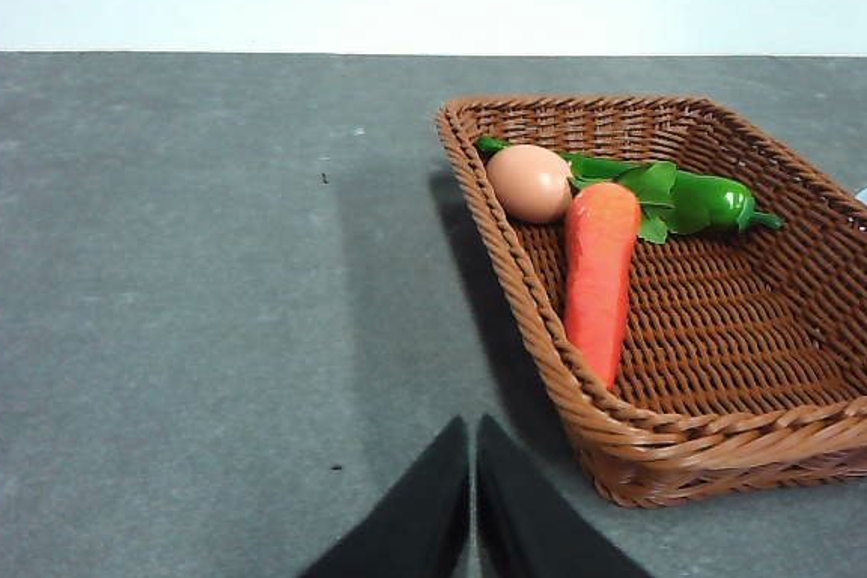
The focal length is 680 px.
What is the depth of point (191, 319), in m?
0.33
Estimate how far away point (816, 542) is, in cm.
25.1
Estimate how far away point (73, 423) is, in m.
0.27
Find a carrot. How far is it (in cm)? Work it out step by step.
Location: (604, 215)
Opposite edges: (568, 278), (627, 286)
Size in pixels = √((627 − 568)² + (286 − 278)²) = 60 px
Real size ≈ 2.8 cm
Distance from the camera = focal length × real size ÷ size in pixels = 680 × 2.8 ÷ 60 = 31.7 cm
